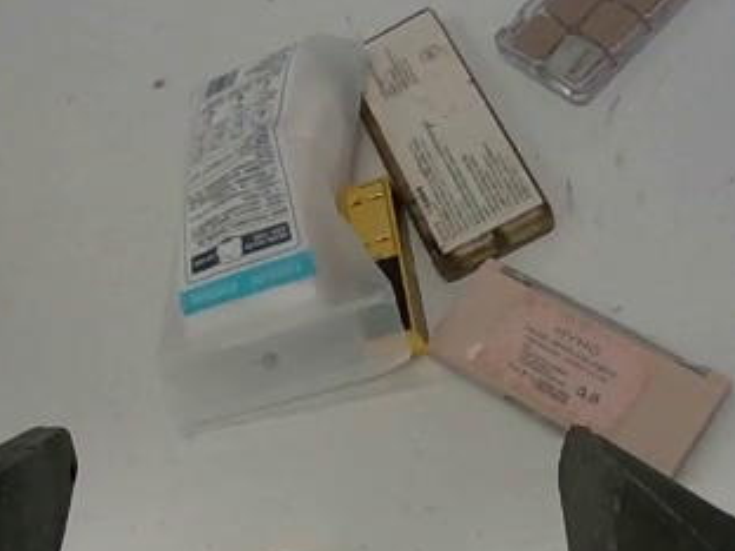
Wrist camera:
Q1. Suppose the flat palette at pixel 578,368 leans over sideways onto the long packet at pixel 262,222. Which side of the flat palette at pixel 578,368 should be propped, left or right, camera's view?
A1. left

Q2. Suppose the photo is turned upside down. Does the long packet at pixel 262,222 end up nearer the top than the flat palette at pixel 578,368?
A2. no

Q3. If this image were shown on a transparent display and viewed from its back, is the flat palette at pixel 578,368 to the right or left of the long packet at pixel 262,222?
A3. left

